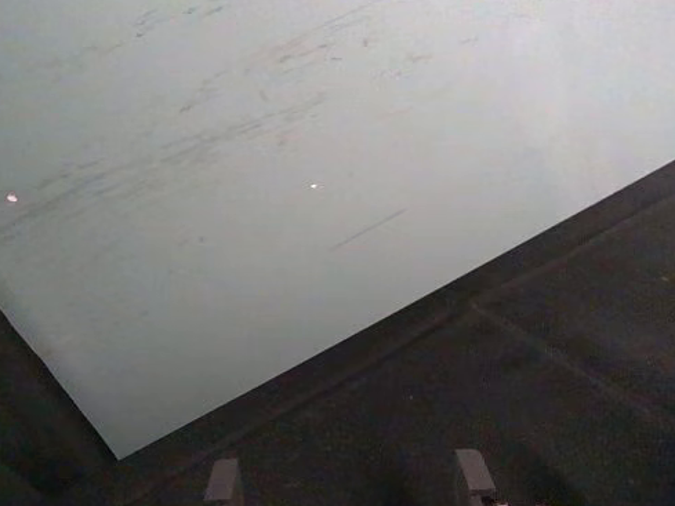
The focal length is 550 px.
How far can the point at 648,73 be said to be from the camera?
0.866 meters

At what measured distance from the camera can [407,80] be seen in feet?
2.362

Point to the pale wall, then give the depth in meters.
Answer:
(297,144), 0.692 meters

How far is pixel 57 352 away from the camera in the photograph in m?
0.663

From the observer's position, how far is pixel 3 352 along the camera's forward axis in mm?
587

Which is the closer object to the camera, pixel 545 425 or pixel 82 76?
pixel 545 425

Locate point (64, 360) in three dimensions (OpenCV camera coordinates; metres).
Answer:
(-0.342, 0.135, 0.669)

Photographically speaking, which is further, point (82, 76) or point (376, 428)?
point (82, 76)

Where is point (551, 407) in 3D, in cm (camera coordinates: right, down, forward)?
(12.2, 8.9, 31.2)

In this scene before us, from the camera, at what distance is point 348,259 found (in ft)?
2.508

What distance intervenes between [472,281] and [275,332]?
381mm

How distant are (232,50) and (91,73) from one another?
0.519 feet

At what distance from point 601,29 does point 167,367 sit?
78.8 centimetres

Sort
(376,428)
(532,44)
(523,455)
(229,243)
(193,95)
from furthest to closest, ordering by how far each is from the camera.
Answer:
(532,44) > (229,243) > (193,95) > (376,428) > (523,455)

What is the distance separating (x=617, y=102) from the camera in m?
0.861

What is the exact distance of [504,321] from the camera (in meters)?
0.388

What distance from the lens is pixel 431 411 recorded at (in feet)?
1.113

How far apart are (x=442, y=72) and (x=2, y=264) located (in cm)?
59.8
